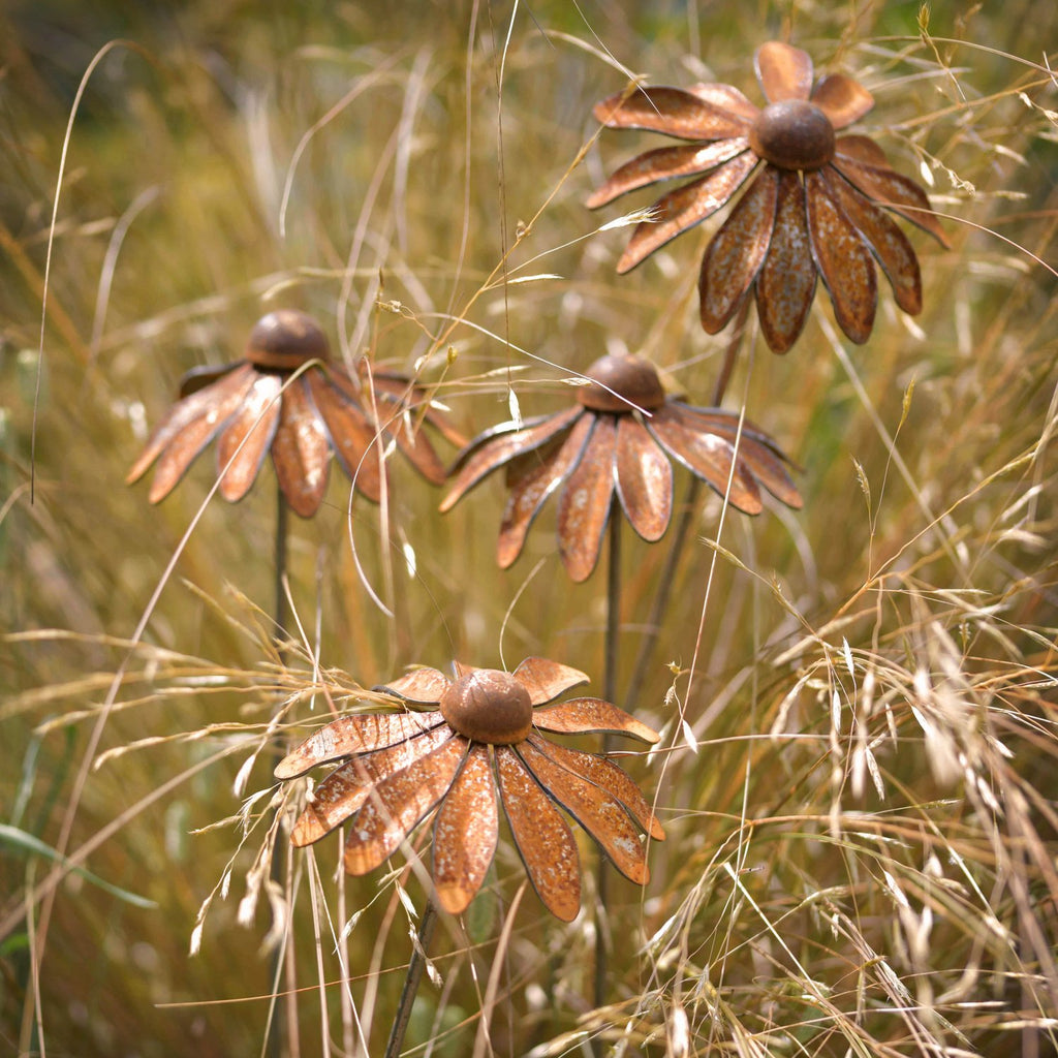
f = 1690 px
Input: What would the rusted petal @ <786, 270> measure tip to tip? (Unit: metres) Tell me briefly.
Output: Around 0.064 meters, longest side.
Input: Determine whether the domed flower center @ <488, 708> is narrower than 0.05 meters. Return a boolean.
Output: true
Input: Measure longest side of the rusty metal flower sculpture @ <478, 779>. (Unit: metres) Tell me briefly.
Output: That's around 0.116 meters.
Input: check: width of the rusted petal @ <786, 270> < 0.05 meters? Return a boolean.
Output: true
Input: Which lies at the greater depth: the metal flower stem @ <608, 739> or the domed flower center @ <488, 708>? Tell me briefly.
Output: The metal flower stem lies farther out.
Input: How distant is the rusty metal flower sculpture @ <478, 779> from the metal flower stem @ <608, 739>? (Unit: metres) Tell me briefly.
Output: Estimated: 0.179 meters.
